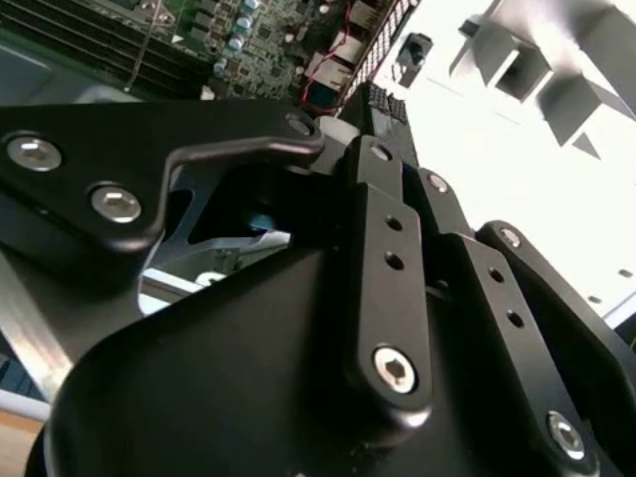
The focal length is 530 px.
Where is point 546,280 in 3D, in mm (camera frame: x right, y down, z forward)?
(50, 9, 115)

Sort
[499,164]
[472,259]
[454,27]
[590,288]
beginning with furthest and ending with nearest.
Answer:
[590,288], [499,164], [454,27], [472,259]

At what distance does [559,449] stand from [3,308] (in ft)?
0.26

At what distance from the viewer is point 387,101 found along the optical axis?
16.4 centimetres

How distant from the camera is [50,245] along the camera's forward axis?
7.2 cm

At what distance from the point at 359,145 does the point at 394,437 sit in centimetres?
7.4

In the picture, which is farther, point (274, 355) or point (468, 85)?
point (468, 85)

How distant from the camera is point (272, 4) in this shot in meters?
0.32

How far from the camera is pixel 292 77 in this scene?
0.35 m

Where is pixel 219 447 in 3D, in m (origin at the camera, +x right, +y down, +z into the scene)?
(-0.011, 0.023, 0.059)

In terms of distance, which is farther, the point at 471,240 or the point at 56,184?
the point at 471,240

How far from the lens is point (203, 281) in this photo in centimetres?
26.9

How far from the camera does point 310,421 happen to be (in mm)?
66

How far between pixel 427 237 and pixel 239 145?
0.04m

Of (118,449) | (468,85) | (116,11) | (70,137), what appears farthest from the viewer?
(468,85)

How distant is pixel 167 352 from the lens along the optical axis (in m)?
0.07

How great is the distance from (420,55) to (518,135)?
0.773 feet

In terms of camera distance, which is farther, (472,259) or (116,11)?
(116,11)

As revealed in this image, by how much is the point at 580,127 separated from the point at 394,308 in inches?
12.09

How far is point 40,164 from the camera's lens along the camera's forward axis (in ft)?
0.24

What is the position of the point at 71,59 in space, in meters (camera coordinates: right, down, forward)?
(-0.165, -0.120, 0.351)

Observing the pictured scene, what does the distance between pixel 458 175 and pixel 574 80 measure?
0.11 metres

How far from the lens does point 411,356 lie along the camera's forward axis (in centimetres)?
7.3
